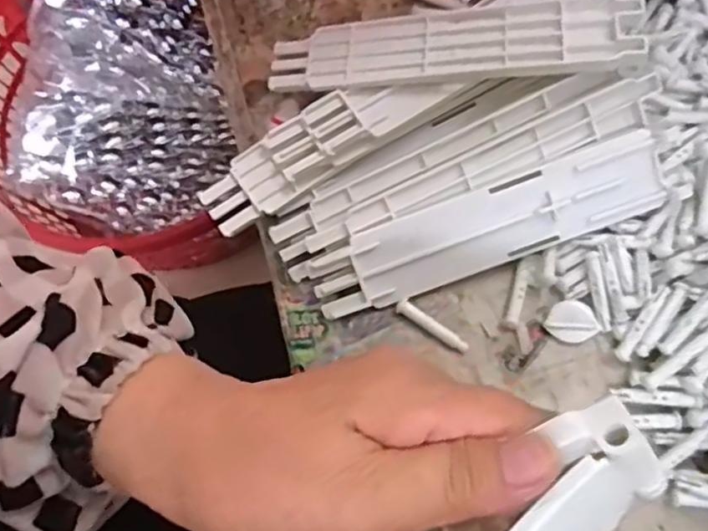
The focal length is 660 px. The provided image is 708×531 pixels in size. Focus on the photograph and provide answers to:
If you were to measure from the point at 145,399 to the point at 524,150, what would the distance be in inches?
8.43

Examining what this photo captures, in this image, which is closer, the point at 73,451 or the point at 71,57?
the point at 73,451

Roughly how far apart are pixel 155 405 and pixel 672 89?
0.31m

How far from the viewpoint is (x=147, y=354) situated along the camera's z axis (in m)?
0.21

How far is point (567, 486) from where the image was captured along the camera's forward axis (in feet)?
0.57

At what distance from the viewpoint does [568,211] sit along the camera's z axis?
32.1 cm

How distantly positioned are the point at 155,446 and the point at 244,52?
26.7 centimetres

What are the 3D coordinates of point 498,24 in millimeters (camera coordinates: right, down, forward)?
(71, -119, 333)

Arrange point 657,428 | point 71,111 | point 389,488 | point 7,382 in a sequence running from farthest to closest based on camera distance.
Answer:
1. point 71,111
2. point 657,428
3. point 7,382
4. point 389,488

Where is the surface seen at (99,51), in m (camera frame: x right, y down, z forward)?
(-0.357, -0.299, 0.912)

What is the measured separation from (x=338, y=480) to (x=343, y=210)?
0.579 feet

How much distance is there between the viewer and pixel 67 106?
0.88 metres

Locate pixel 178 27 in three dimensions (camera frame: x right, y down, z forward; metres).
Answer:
(-0.250, -0.339, 0.934)

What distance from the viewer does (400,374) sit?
18.9 cm

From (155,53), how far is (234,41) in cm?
58.8

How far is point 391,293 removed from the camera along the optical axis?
0.32 metres

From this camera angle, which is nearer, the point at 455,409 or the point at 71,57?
the point at 455,409

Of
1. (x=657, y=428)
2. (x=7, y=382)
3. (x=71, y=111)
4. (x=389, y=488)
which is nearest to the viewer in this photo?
(x=389, y=488)

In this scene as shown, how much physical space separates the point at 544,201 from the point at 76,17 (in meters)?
0.79

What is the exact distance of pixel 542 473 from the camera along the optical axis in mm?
174

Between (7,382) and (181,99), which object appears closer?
(7,382)

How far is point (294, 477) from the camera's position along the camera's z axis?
171 mm

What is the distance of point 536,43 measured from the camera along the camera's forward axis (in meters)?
0.32
